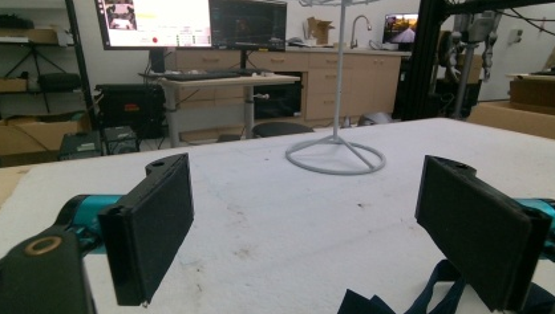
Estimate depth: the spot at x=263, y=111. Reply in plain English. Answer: 2.95 m, roughly.
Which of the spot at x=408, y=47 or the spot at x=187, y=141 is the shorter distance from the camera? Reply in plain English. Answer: The spot at x=187, y=141 is nearer.
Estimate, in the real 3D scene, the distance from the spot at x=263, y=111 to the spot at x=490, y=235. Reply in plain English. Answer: Looks like 2.93 m.
